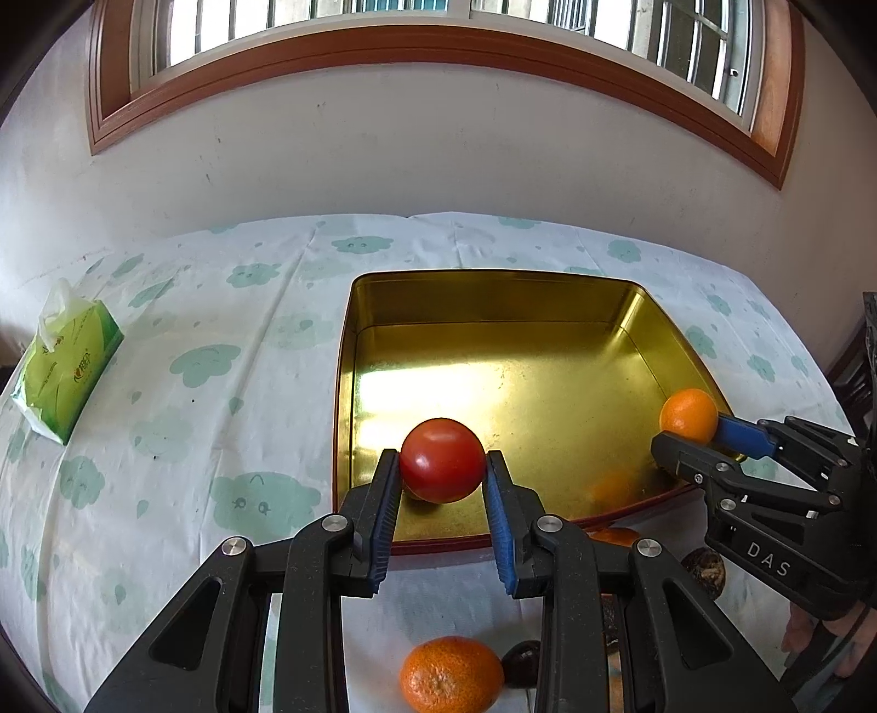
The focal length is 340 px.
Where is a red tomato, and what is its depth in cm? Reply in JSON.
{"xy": [442, 459], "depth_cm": 10.3}
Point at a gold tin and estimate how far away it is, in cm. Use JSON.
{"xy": [494, 307], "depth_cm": 25.2}
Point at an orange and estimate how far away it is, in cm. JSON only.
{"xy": [688, 414], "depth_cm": 14.1}
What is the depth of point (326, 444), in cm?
18.8
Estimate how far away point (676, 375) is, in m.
0.214
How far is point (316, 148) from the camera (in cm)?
42.7
